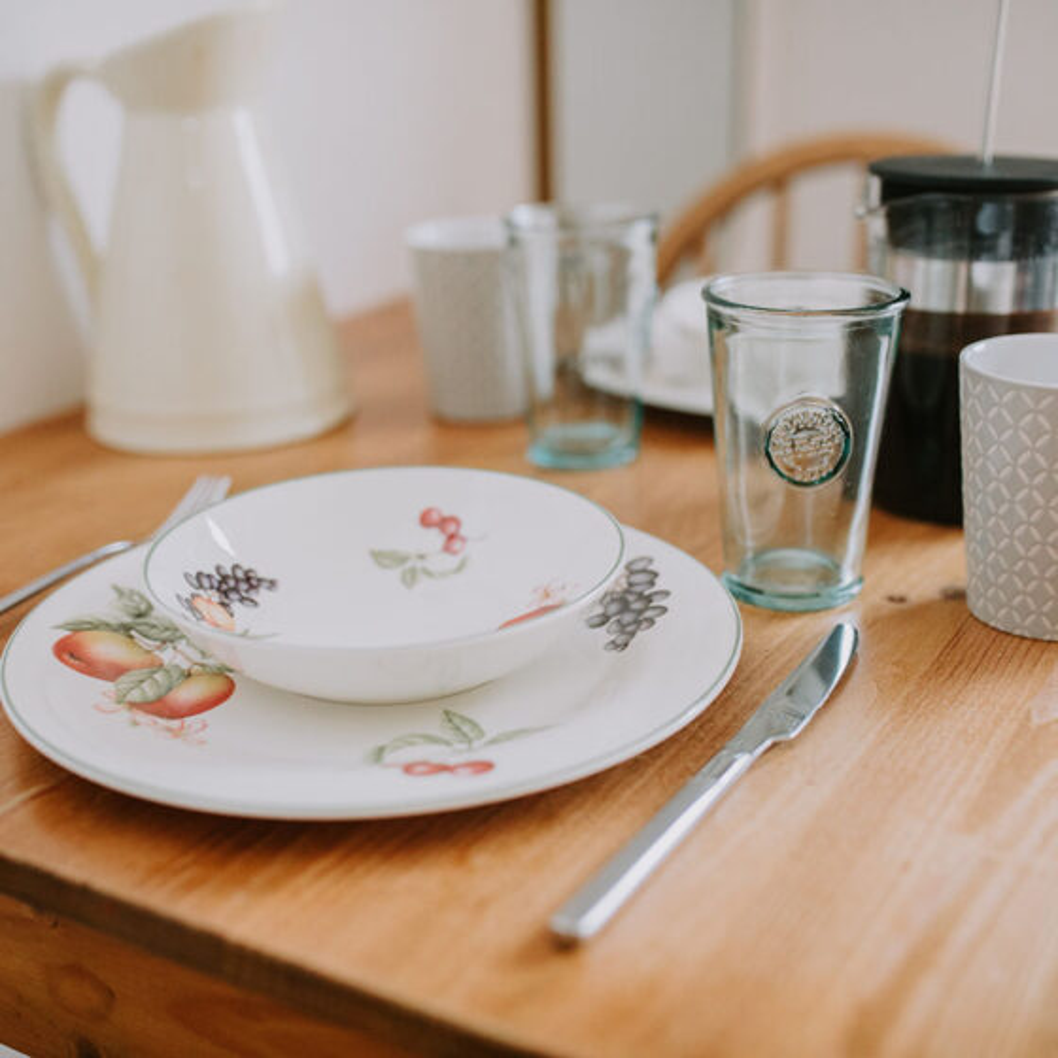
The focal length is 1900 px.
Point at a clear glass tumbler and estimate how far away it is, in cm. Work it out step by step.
Position in the image: (798, 427)
Endpoints: (790, 609), (805, 273)
Apparent size = √((805 − 790)² + (609 − 273)²) = 336 px
Real size ≈ 13.6 cm
Distance = focal length × real size ÷ apparent size = 1900 × 13.6 ÷ 336 = 76.9 cm
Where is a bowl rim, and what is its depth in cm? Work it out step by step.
Position in the image: (388, 645)
Endpoints: (146, 580), (622, 554)
Apparent size = √((622 − 146)² + (580 − 554)²) = 477 px
Real size ≈ 16.4 cm
Distance = focal length × real size ÷ apparent size = 1900 × 16.4 ÷ 477 = 65.3 cm
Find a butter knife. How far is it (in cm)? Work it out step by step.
Position in the image: (709, 788)
Endpoints: (562, 939), (856, 633)
Apparent size = √((856 − 562)² + (939 − 633)²) = 424 px
Real size ≈ 14.2 cm
Distance = focal length × real size ÷ apparent size = 1900 × 14.2 ÷ 424 = 63.6 cm
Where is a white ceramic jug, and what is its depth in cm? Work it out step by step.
Position in the image: (193, 255)
Endpoints: (159, 36), (227, 448)
Apparent size = √((227 − 159)² + (448 − 36)²) = 418 px
Real size ≈ 21.4 cm
Distance = focal length × real size ÷ apparent size = 1900 × 21.4 ÷ 418 = 97.3 cm
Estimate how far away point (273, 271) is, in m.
0.987
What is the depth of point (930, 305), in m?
0.818
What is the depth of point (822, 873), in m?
0.605
